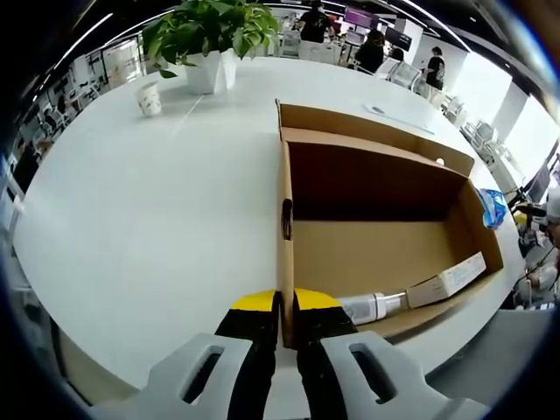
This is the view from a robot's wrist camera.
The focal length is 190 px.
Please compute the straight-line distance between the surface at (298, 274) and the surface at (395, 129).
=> 31.5 cm
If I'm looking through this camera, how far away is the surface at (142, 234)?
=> 17.9 cm
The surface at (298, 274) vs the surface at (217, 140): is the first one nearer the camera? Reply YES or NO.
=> YES
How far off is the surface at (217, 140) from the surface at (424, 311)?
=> 36.2 cm
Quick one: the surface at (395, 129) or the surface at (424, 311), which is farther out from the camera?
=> the surface at (395, 129)
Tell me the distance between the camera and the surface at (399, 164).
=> 16.6 cm
